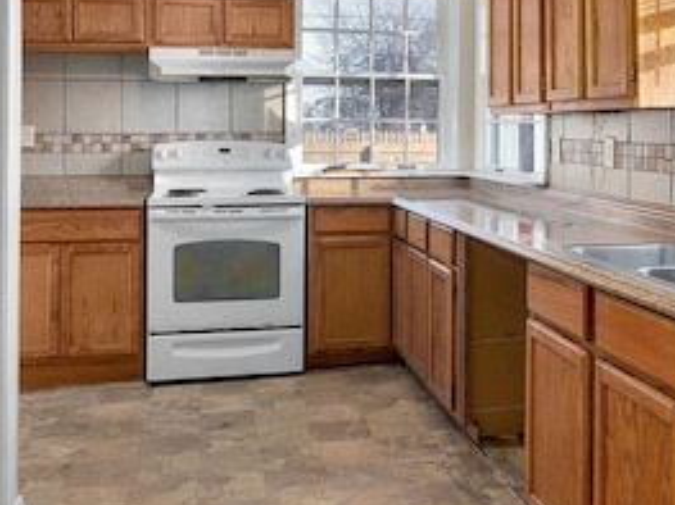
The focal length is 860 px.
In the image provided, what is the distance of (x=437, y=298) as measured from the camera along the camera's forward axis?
3.77 meters

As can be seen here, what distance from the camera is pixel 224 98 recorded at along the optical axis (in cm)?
504

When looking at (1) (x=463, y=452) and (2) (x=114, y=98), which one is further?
(2) (x=114, y=98)

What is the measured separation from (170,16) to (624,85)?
9.01ft

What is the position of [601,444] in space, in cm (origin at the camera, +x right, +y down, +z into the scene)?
(68, 49, 222)

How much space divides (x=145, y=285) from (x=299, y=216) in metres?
0.83

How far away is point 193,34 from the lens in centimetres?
465

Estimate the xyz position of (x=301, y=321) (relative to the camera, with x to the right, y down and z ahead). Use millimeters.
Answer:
(-174, 343, 4548)

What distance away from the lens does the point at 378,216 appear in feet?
15.0

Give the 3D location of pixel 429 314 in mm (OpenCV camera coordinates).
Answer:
(423, 266, 3891)

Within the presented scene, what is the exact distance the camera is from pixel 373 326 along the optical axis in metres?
4.62

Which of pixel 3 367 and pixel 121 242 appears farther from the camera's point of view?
pixel 121 242

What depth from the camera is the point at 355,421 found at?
3.83 m

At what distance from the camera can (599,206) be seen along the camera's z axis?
3511mm

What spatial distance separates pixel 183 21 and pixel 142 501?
102 inches

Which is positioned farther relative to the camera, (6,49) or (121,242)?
(121,242)

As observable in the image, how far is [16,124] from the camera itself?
2860 millimetres

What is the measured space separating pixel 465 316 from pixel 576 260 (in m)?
1.13

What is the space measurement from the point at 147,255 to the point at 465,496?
210 centimetres

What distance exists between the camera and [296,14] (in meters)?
4.85

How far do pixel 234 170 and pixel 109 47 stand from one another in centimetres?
94

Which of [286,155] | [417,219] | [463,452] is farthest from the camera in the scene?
[286,155]

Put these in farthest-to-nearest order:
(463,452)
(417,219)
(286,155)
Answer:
(286,155) > (417,219) > (463,452)
